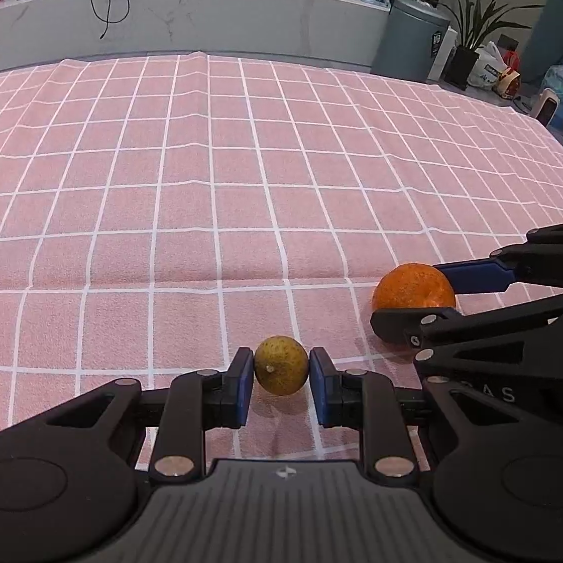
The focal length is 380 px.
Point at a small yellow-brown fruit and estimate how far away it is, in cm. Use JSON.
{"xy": [282, 371], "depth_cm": 15.4}
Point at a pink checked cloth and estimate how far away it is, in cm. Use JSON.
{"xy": [184, 214], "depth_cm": 23.7}
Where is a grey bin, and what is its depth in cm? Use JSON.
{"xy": [415, 38], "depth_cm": 122.4}
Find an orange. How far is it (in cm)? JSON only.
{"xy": [412, 285], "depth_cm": 18.8}
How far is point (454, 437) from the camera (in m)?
0.07
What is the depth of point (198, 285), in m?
0.21
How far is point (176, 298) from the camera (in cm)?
19.9
